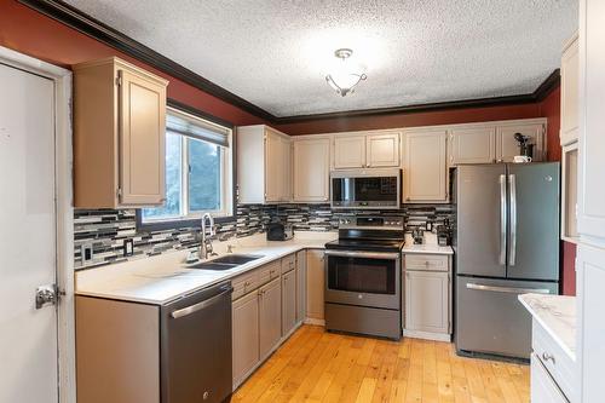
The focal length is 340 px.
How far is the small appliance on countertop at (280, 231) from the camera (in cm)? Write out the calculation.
Opposite edges: (265, 232), (294, 232)
Real size ≈ 35.3 cm
Size in pixels = 294 - 265 = 29 px
Distance = focal length × real size / size in pixels = 340 × 35.3 / 29 = 413.9 cm
